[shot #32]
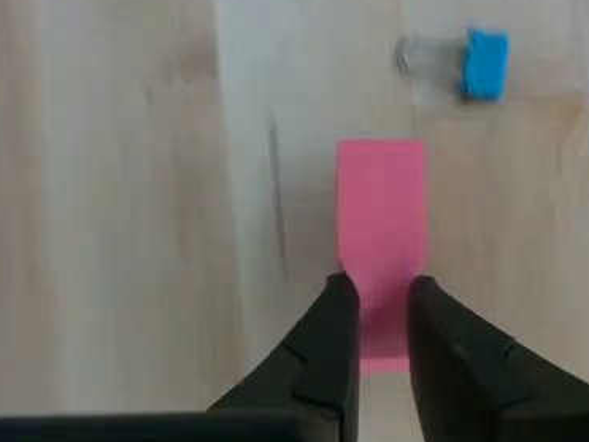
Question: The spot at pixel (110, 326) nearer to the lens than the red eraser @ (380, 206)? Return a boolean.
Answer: false

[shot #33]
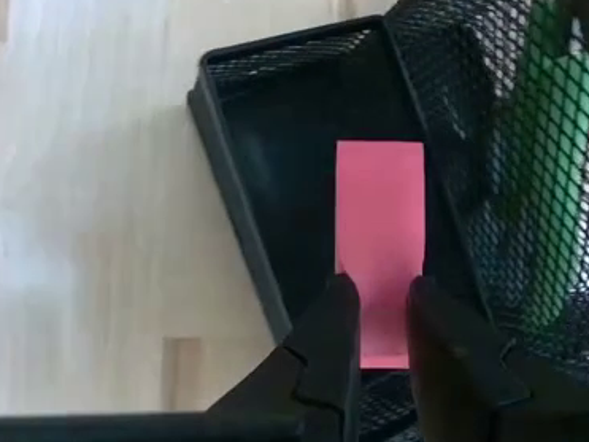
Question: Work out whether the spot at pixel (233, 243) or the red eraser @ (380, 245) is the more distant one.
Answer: spot at pixel (233, 243)

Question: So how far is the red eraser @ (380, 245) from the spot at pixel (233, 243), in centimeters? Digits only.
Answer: 7.1

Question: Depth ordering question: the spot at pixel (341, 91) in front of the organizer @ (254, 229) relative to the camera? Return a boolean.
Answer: false

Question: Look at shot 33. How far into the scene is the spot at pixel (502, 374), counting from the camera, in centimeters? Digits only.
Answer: 6.6

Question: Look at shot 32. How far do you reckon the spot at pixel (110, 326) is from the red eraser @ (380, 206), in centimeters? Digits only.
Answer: 7.6

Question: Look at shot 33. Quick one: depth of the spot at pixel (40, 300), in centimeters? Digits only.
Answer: 14.7

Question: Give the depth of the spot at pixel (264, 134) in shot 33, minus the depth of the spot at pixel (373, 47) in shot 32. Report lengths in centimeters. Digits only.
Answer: 3.3

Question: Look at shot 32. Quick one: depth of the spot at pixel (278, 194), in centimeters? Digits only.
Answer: 12.9

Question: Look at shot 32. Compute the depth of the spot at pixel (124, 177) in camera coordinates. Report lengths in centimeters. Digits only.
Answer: 13.2

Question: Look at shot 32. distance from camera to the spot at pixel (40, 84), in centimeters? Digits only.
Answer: 13.4

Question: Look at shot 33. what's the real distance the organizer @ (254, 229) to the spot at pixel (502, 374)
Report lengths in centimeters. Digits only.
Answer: 8.2

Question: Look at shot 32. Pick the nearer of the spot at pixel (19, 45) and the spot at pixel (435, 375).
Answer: spot at pixel (435, 375)

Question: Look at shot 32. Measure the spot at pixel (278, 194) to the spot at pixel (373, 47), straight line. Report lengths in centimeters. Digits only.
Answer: 4.4

